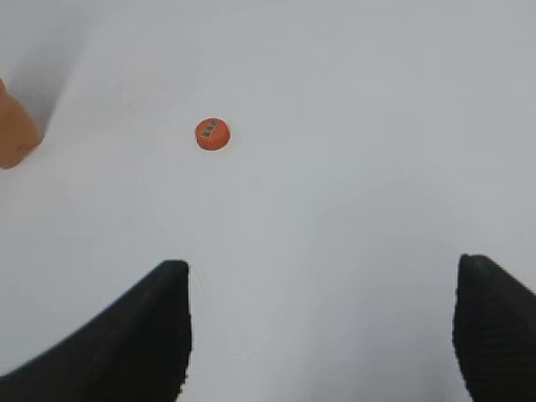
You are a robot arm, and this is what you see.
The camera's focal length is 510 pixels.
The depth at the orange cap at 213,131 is 45.8 cm.
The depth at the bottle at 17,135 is 44.5 cm.
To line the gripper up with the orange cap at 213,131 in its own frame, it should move 9.3 cm left and 6.8 cm down.
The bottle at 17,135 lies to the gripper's left.
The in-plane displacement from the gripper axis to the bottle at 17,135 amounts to 25.8 cm left and 6.8 cm down.
